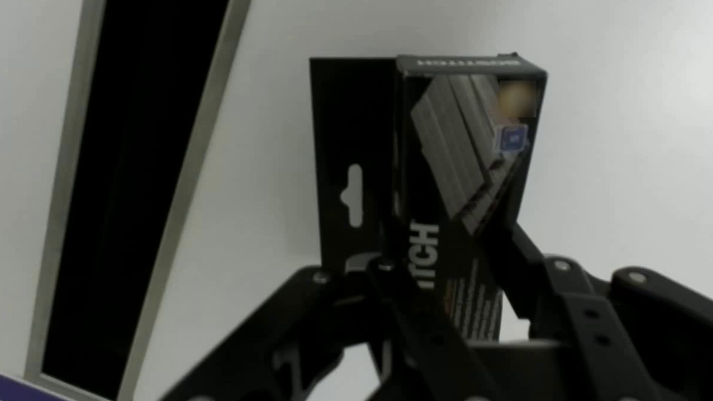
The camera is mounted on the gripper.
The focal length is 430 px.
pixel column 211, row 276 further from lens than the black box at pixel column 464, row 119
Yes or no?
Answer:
Yes
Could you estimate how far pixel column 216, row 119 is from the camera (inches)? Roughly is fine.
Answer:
About 8in
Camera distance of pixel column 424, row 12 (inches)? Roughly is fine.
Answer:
About 7in
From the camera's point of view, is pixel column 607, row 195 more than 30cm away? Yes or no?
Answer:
No
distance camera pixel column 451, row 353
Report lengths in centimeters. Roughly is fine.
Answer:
About 8cm
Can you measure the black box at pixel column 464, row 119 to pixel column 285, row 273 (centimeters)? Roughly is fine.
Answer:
About 15cm
